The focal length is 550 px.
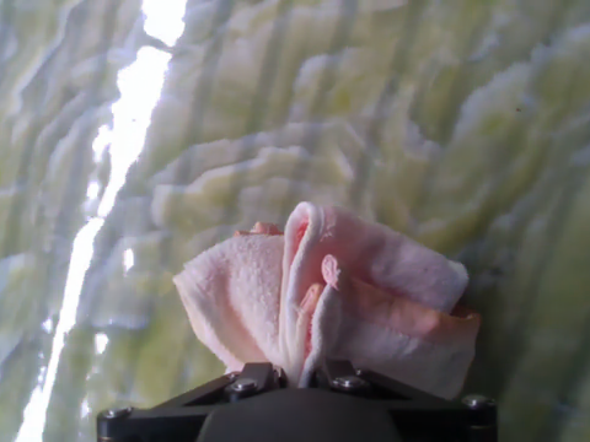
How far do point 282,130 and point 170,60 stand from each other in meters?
0.092

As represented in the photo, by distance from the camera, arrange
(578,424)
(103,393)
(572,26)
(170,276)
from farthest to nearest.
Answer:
1. (103,393)
2. (170,276)
3. (578,424)
4. (572,26)

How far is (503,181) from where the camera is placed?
0.338 m

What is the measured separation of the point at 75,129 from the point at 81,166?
2.7 centimetres

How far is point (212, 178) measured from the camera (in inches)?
15.15

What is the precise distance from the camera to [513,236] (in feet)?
1.118

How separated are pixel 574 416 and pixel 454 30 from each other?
25.1 cm

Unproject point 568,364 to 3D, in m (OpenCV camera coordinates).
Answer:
(0.170, 0.089, 0.343)

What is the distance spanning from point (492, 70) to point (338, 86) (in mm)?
93

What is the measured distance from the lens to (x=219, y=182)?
384 millimetres

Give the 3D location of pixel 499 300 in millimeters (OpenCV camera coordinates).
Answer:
(129, 50, 348)

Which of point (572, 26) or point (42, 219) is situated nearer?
point (572, 26)

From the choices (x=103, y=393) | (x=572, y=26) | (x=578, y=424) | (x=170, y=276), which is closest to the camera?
(x=572, y=26)

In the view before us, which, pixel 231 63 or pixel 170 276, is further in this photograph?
pixel 170 276

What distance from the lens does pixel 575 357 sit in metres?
0.341

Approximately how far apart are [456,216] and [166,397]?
247mm

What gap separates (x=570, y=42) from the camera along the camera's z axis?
31.8cm

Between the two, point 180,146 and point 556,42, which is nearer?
point 556,42

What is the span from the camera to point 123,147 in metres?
0.398

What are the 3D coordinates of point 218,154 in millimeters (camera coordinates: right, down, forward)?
(-53, -46, 381)

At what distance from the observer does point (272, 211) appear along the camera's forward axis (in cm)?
37.7

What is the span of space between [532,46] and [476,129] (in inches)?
2.23

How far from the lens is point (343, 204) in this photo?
1.195 ft
